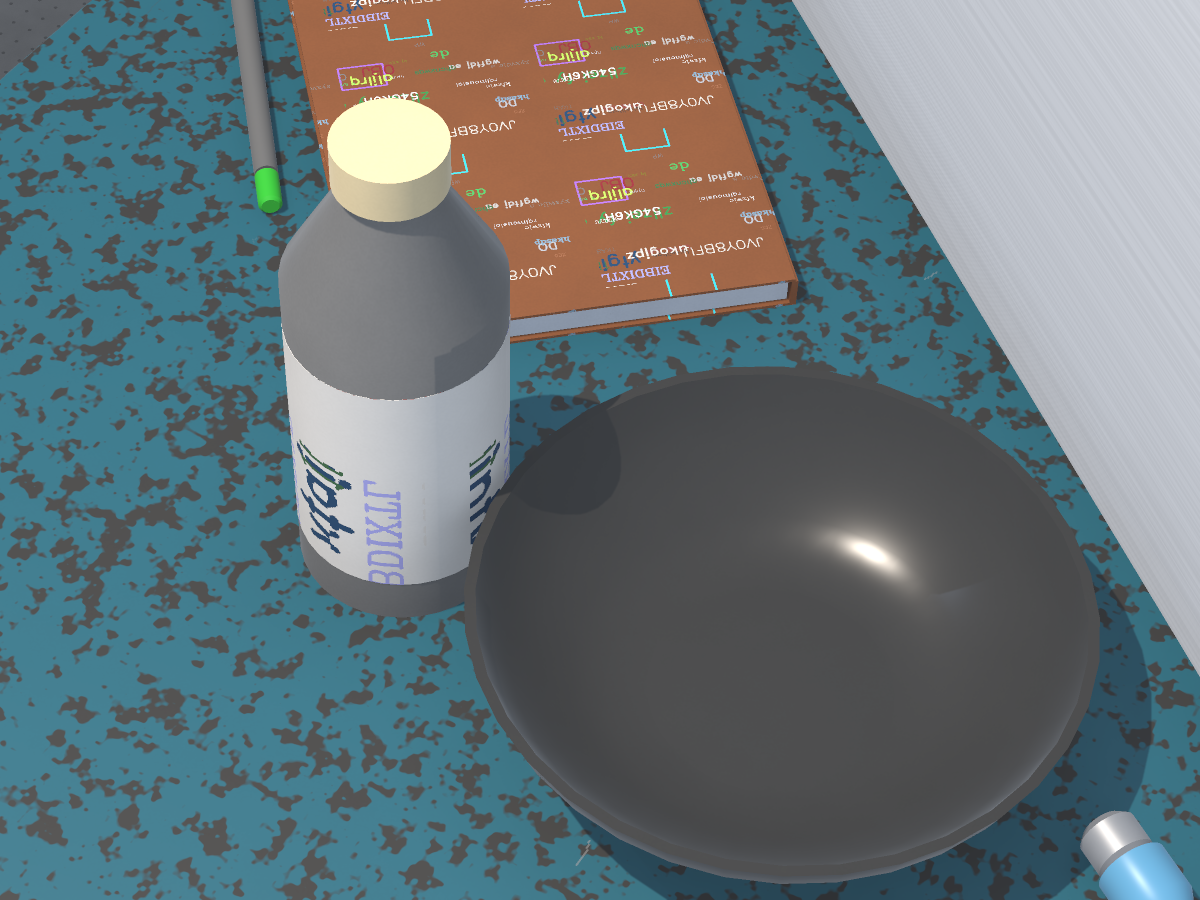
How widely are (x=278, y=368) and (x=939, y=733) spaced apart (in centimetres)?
22.9

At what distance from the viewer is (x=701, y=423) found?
2.606ft

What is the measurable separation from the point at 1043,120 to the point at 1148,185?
2.37 inches

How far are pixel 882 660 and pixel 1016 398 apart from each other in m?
0.111

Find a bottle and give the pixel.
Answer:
(395, 366)

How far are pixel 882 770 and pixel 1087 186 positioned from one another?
169 mm

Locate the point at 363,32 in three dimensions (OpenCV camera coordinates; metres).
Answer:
(-0.077, -0.136, 0.924)

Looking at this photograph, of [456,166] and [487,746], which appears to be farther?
[456,166]

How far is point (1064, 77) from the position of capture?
2.521ft

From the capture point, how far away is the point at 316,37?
92.2 cm

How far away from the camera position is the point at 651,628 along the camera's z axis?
78.0cm

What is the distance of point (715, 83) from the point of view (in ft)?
2.996

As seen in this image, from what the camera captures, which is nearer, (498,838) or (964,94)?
(498,838)

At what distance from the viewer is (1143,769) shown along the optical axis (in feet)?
2.492

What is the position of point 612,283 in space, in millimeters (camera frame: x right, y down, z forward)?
(4, -50, 854)

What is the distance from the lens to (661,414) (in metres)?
0.790

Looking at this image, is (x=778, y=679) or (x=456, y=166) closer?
(x=778, y=679)

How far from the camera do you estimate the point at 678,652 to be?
775 mm
